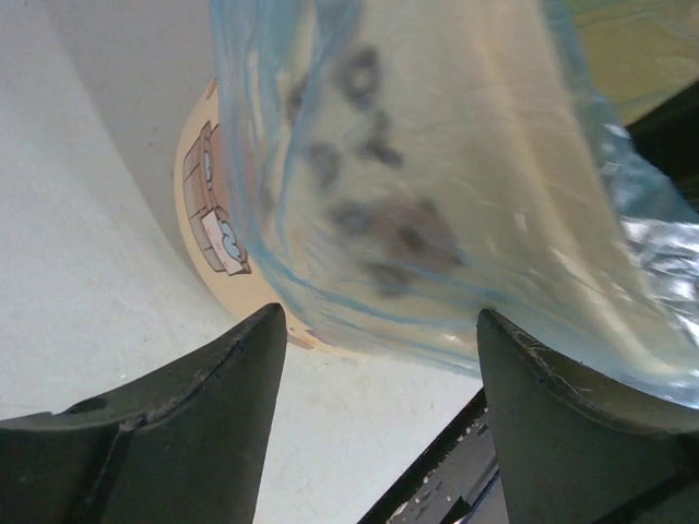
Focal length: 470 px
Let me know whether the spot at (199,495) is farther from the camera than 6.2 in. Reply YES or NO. NO.
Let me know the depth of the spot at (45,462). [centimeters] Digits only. 4.9
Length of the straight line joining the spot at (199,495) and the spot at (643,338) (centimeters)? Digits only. 11.5
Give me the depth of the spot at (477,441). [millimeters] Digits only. 425
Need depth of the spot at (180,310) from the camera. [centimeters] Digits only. 28.5
